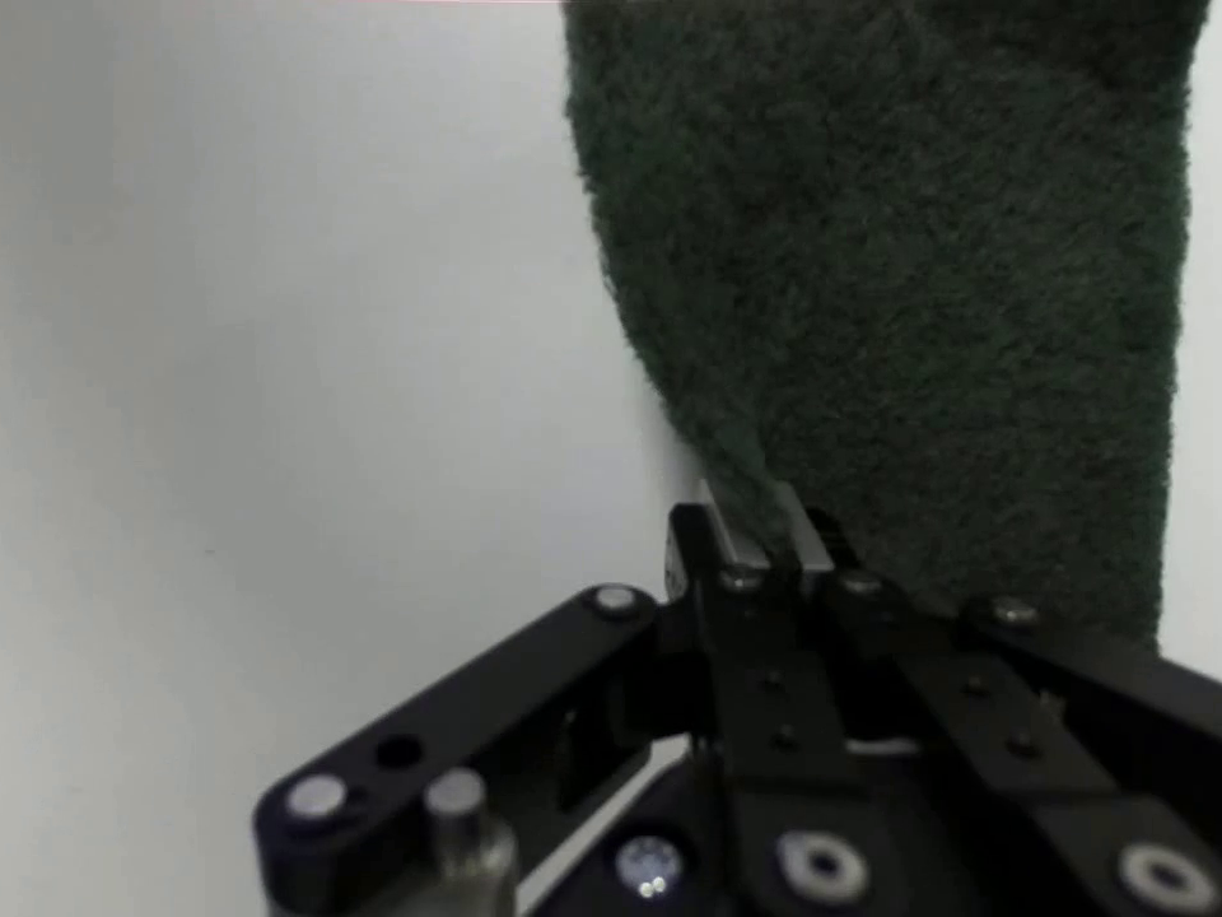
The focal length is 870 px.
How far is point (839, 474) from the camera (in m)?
0.17
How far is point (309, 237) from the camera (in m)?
0.17
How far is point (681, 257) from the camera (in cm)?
15.2
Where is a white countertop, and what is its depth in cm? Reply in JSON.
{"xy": [191, 382], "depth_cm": 18.0}
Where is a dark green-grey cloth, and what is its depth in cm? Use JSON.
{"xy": [931, 306], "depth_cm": 15.6}
